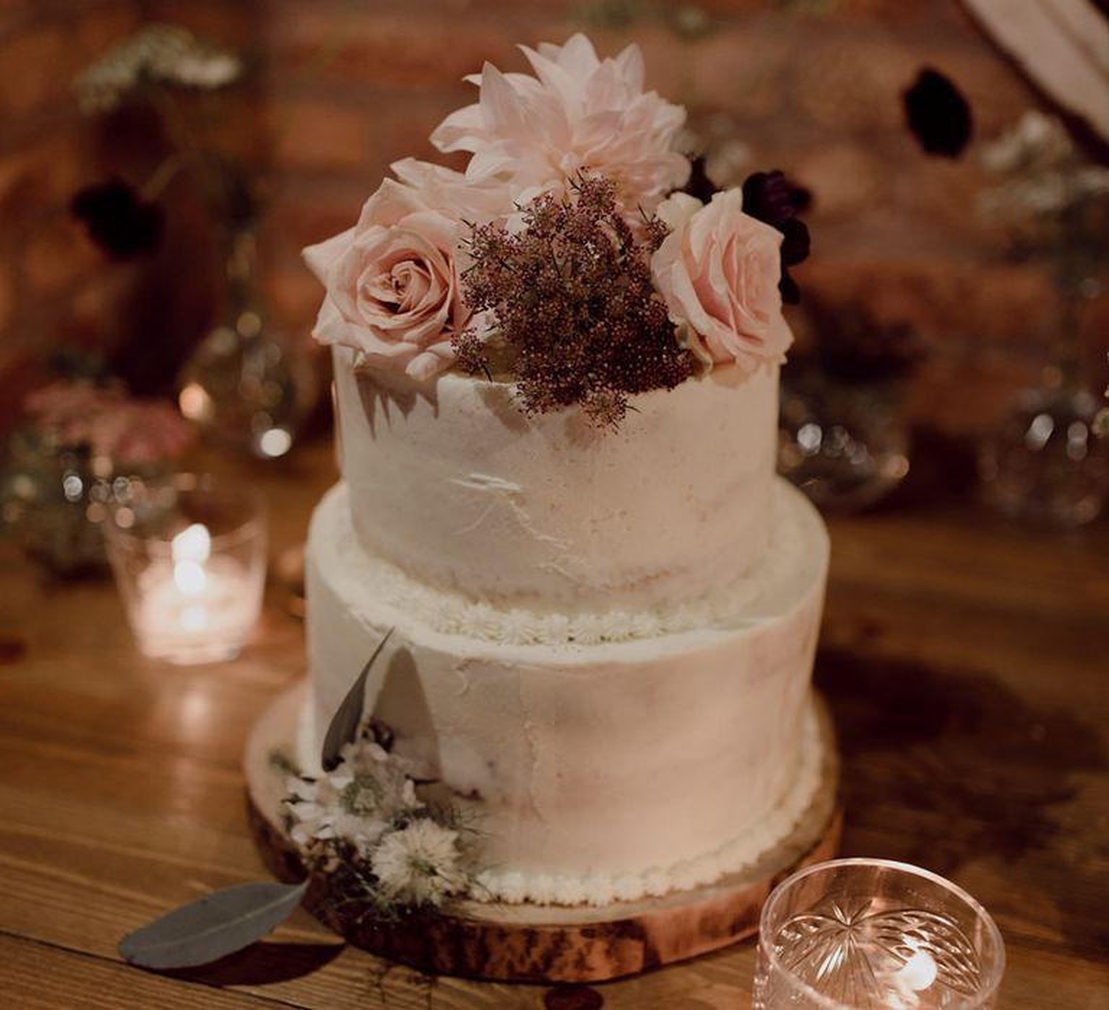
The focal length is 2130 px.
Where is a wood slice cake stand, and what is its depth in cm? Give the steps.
Location: (540, 925)
Endpoints: (263, 860), (831, 856)
Span in pixels = √((831 - 263)² + (860 - 856)²) = 568 px
Physical span ≈ 21.6 cm
Depth = focal length · physical span / span in pixels = 2130 · 21.6 / 568 = 81.0 cm
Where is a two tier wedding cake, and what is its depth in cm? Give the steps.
Location: (562, 512)
Endpoints: (548, 902), (576, 36)
Span in pixels = √((576 - 548)² + (902 - 36)²) = 866 px
Physical span ≈ 32.1 cm
Depth = focal length · physical span / span in pixels = 2130 · 32.1 / 866 = 79.0 cm
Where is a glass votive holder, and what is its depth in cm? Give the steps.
Location: (189, 564)
Endpoints: (181, 473), (197, 662)
Span in pixels = √((197 - 181)² + (662 - 473)²) = 190 px
Physical span ≈ 9.1 cm
Depth = focal length · physical span / span in pixels = 2130 · 9.1 / 190 = 102.0 cm
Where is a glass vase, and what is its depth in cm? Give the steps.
Location: (247, 371)
Endpoints: (236, 238), (256, 455)
Span in pixels = √((256 - 236)² + (455 - 238)²) = 218 px
Physical span ≈ 12.4 cm
Depth = focal length · physical span / span in pixels = 2130 · 12.4 / 218 = 121.2 cm
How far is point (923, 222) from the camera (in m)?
1.236
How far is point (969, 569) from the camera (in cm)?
111.9
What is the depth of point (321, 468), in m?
1.223
